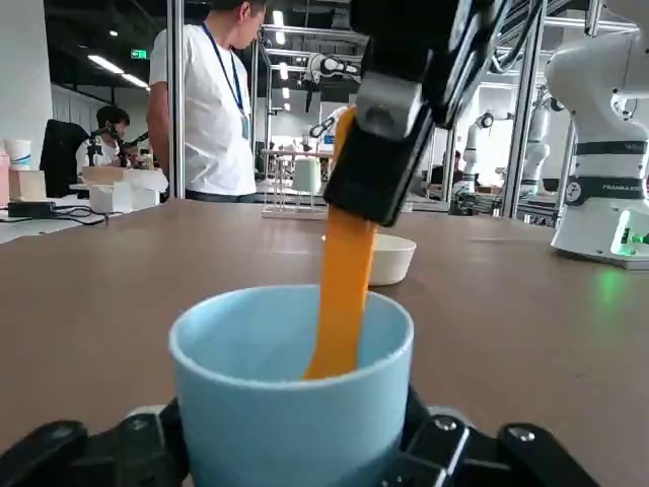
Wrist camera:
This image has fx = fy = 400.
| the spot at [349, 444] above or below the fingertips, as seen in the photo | below |
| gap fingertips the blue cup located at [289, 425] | 7.2 centimetres |
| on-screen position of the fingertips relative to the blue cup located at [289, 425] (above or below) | above |
